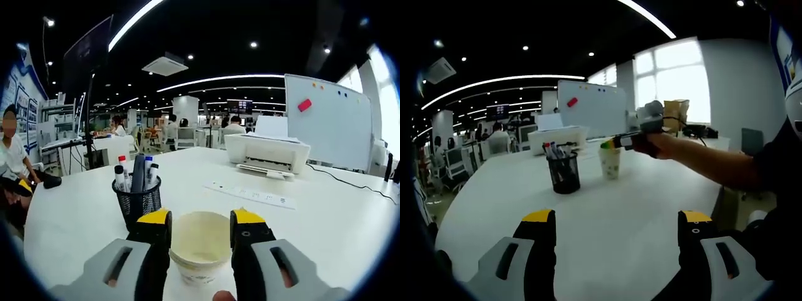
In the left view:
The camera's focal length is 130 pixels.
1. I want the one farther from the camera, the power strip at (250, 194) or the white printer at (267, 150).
the white printer
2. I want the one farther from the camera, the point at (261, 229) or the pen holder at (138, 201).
the pen holder at (138, 201)
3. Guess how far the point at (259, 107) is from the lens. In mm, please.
about 4755 mm
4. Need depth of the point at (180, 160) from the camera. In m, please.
about 0.709 m
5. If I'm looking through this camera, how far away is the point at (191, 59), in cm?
about 287.5 cm
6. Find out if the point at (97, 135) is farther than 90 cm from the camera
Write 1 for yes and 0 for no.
1
